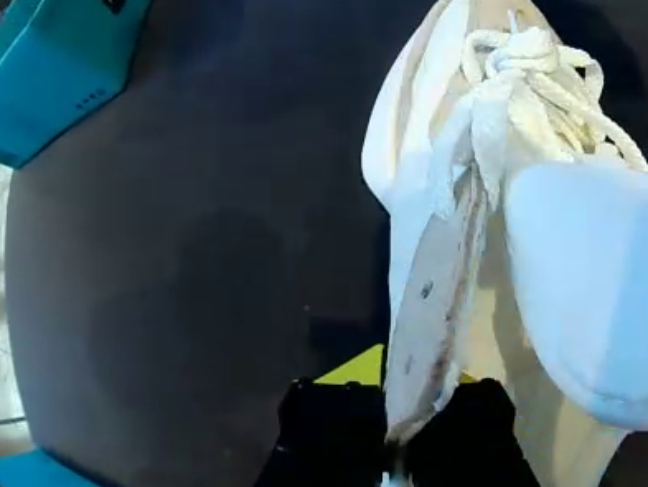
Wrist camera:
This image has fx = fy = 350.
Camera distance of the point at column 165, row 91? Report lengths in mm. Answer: 273 millimetres
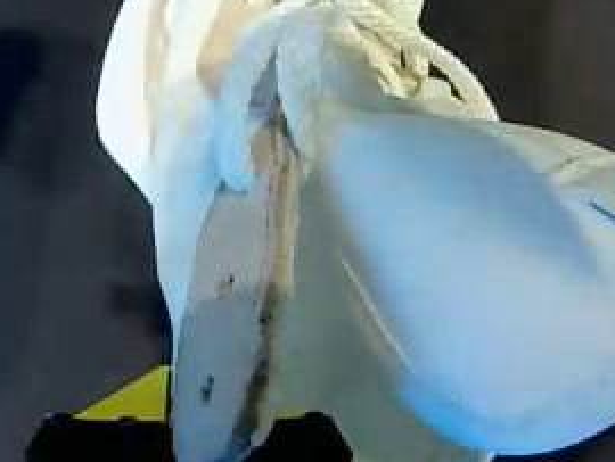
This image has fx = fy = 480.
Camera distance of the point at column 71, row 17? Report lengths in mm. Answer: 234 millimetres
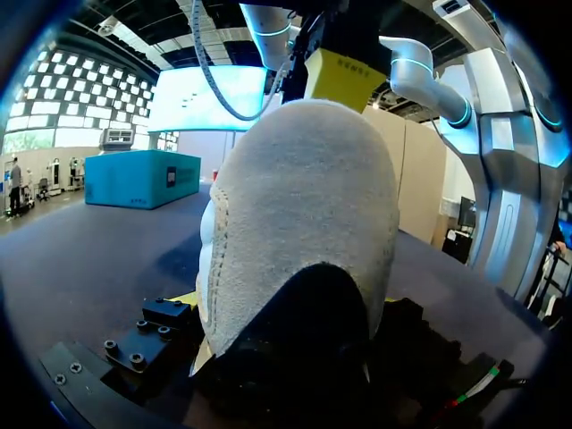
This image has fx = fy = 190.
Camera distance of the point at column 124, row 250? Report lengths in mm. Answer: 171 millimetres
